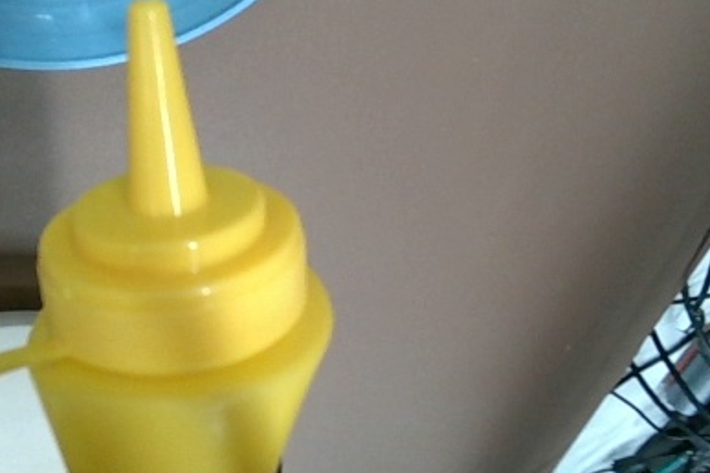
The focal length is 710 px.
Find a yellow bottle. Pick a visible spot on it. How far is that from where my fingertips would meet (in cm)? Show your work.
Where the fingertips would meet: pixel (222, 459), depth ≈ 16.4 cm
Yellow bottle: pixel (184, 321), depth ≈ 9.5 cm
Forward = object depth − fingertip depth = 9.5 − 16.4 = -6.9 cm
Right of the fingertips ≈ -0.1 cm
Down from the fingertips ≈ -4.4 cm
Total distance = √(forward² + right² + down²) = √((-6.9)² + (-0.1)² + (-4.4)²) = 8.2 cm
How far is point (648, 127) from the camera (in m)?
0.40
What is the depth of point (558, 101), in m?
0.36
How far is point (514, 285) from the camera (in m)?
0.46
